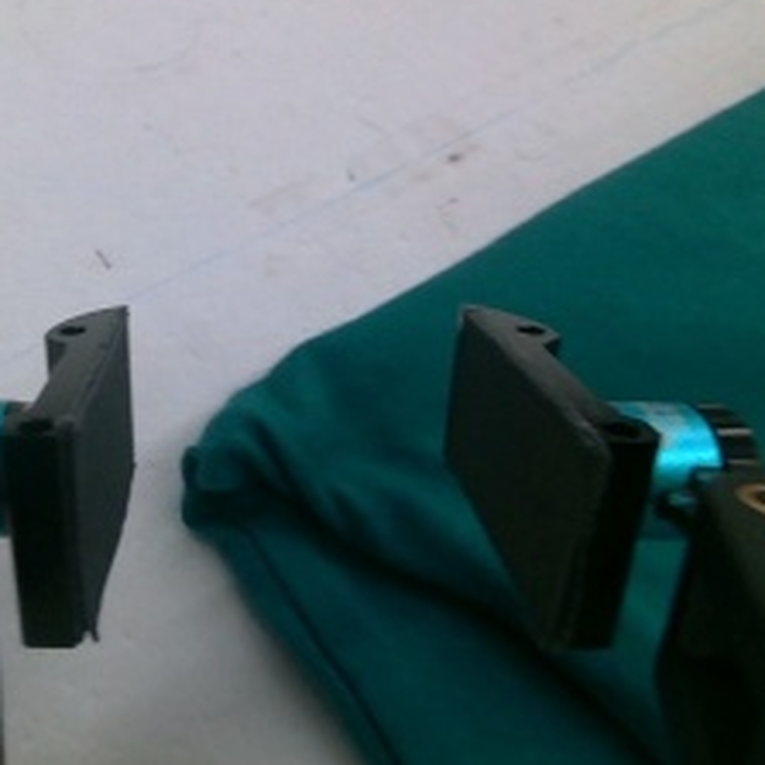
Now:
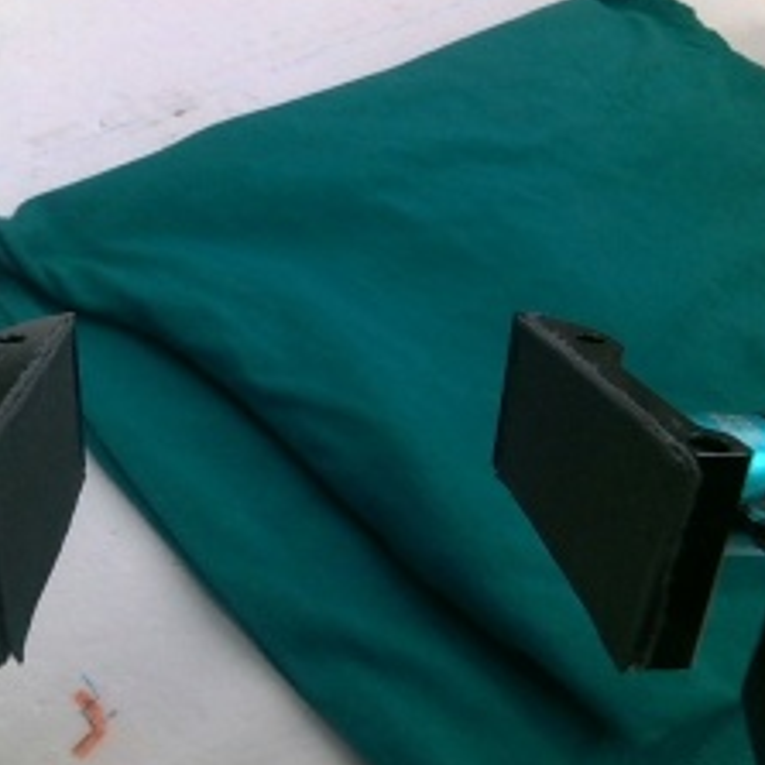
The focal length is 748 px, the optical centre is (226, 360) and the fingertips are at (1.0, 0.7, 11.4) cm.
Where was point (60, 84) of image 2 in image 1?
[283, 103]
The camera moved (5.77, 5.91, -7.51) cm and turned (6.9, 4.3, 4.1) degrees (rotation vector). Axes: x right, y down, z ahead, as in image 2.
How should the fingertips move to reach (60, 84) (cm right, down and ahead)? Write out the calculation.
Same point in image 1: (283, 103)
Lens distortion: small
Corrected for the turn = (283, 103) rotated by (-6.9, -4.3, -4.1) degrees = (211, 199)
Shift in x = 211 - 60 = 151 px
Pixels from centre = 211 - 226 = -15 px
Depth = (focal length * move right - pixels from centre * move ahead) / shift = (748 * 5.77 - (-15) * (-7.51)) / 151 = (4315.96 - 112.65) / 151 = 4203.31 / 151 = 27.8 cm
Right of the camera ≈ -6.3 cm
Down from the camera ≈ -10.4 cm
Offset = (right, down, depth) - fingertips = (-6.3, -10.4, 27.8) - (1.0, 0.7, 11.4) = (-7.3, -11.1, 16.4) cm
Between the fingers? no
